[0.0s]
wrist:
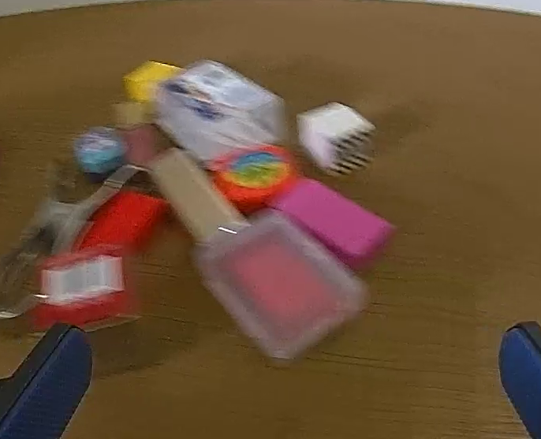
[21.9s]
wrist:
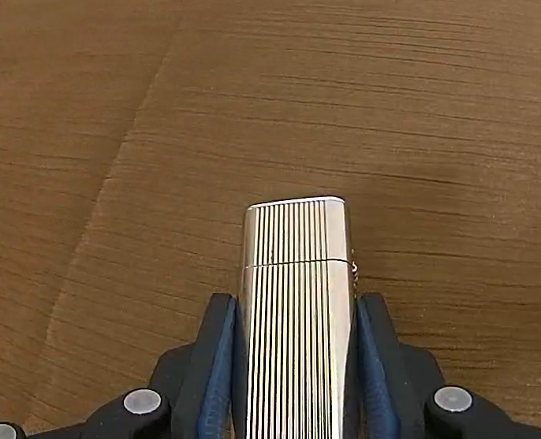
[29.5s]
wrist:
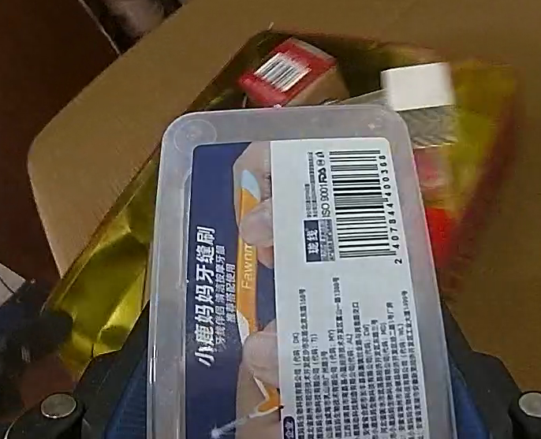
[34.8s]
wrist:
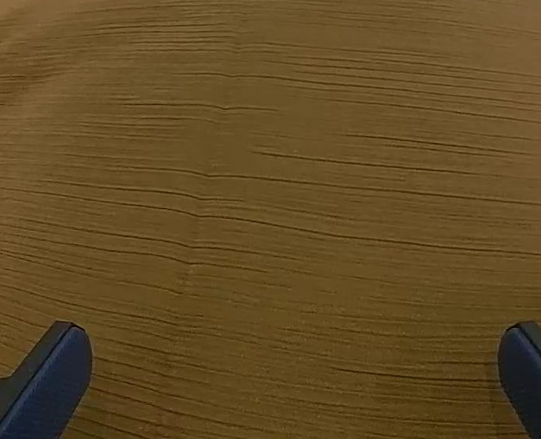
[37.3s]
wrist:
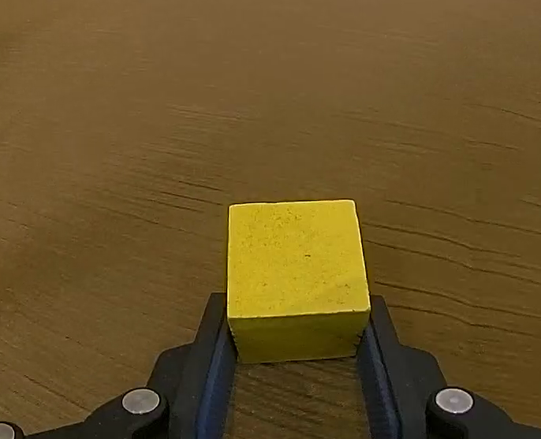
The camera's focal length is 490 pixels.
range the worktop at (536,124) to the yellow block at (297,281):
15.4 cm
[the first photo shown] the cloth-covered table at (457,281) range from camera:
24.0 cm
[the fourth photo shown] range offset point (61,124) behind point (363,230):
5.5 cm
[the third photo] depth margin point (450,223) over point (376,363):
11.8 cm
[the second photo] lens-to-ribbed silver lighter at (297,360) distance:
10.4 cm
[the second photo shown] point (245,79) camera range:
21.2 cm
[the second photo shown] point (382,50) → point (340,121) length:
5.2 cm
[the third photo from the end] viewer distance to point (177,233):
10.9 cm
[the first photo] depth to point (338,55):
42.2 cm
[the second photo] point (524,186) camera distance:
16.0 cm
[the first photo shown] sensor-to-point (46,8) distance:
63.5 cm
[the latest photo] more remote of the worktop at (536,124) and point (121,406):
the worktop at (536,124)
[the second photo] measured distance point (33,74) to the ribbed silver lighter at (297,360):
22.7 cm
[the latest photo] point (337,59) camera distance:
23.1 cm
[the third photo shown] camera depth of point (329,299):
10.0 cm
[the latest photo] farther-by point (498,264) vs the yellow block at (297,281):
4.9 cm
